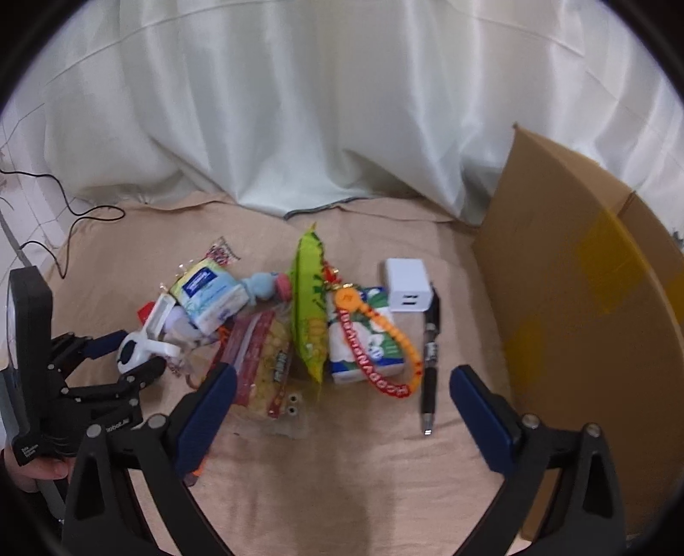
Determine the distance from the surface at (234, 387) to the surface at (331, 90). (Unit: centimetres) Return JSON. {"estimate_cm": 30.6}
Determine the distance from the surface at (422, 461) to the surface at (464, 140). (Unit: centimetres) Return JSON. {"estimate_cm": 34.6}
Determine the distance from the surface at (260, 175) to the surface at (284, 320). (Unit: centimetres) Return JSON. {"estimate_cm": 24.8}
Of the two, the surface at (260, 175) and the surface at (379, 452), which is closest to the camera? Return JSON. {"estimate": "surface at (379, 452)"}
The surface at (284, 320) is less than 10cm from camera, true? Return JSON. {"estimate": false}
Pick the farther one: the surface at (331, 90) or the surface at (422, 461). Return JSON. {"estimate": "surface at (331, 90)"}
